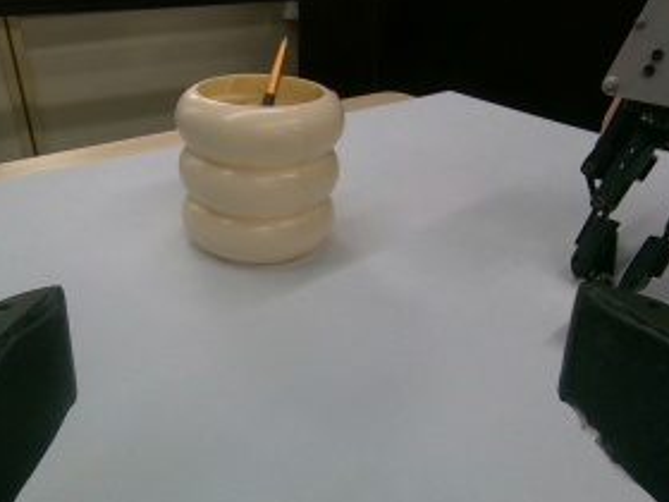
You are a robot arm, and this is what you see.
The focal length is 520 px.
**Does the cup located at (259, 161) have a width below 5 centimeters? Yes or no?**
no

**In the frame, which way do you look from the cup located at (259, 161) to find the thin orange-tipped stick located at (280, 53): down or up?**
up

